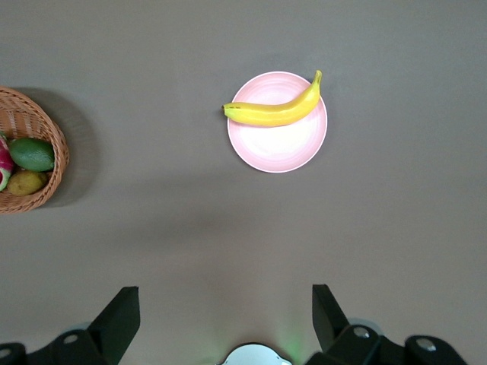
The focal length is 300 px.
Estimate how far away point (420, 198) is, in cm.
63.6
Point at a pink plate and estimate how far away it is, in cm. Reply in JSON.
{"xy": [283, 148], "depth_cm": 61.2}
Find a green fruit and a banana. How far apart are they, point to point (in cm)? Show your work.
Green fruit: at (33, 153), depth ≈ 54.5 cm
Banana: at (247, 113), depth ≈ 55.1 cm
Difference in the image plane ≈ 40.8 cm
Depth difference = 55.1 - 54.5 = 0.6 cm
Total distance = sqrt(difference in the image plane^2 + depth difference^2) = sqrt(40.8^2 + 0.6^2) = 40.8 cm
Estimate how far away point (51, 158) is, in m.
0.559
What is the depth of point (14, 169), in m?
0.584
